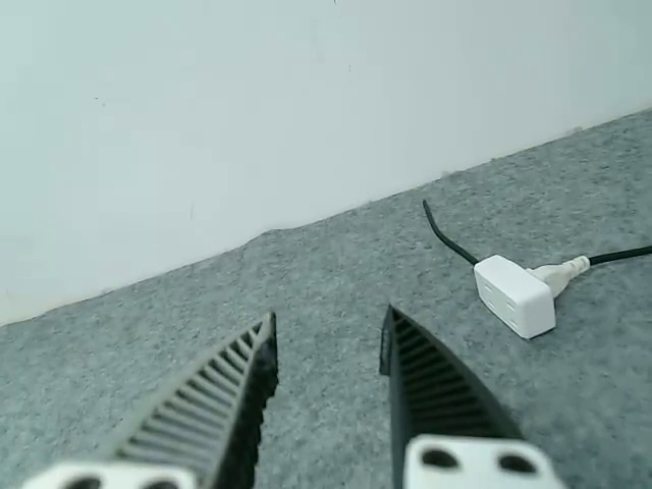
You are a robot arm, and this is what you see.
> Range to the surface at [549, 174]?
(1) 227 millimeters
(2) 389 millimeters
2
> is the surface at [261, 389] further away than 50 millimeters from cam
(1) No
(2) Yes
2
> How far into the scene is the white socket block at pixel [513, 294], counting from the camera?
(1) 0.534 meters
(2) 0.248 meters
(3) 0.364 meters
2
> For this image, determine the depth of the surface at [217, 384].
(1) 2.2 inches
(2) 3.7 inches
2
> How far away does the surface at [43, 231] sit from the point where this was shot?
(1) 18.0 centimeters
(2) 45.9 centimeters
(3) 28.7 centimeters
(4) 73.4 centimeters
2
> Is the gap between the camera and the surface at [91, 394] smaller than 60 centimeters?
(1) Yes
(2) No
1
